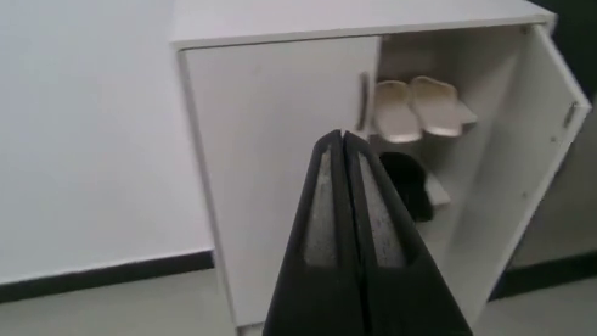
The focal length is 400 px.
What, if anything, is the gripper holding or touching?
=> Nothing visible.
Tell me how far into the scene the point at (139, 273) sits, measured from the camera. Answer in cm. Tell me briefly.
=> Estimated at 93.0 cm.
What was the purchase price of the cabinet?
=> The photo cannot tell.
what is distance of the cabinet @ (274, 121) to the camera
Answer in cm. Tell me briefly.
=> The cabinet @ (274, 121) sits about 47.2 cm away.
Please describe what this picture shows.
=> A dark gripper points towards a white cabinet with one door open, revealing pale and black footwear on its shelves, beside a white wall with a black skirting board.
